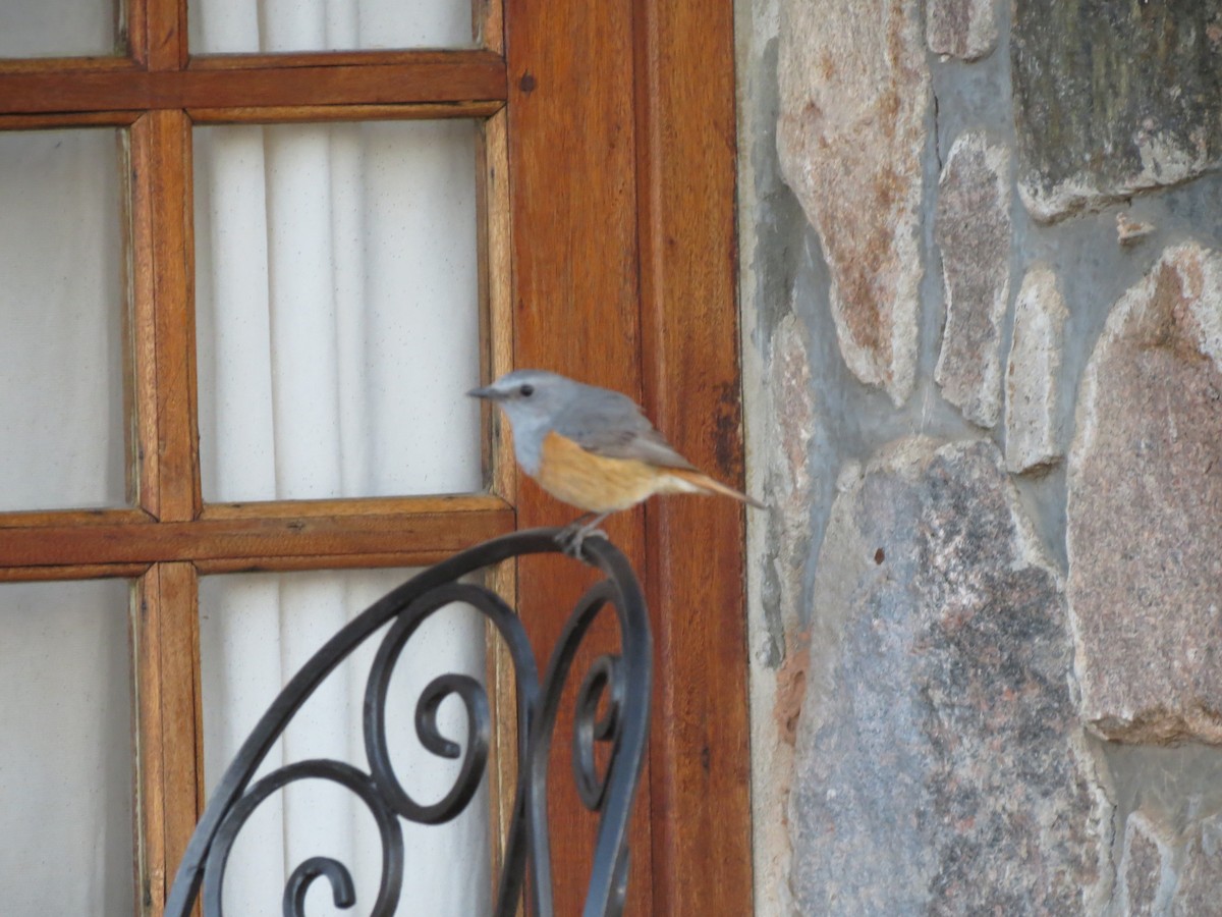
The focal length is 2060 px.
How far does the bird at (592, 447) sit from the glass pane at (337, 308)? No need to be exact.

Looks like 0.3 m.

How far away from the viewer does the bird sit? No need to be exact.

Depth: 1.2 m.

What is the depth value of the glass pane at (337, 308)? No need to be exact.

About 1.4 m.

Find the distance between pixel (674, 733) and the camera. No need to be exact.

I'd estimate 1.3 m.

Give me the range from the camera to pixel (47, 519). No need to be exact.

Pixel (47, 519) sits about 1.4 m away.

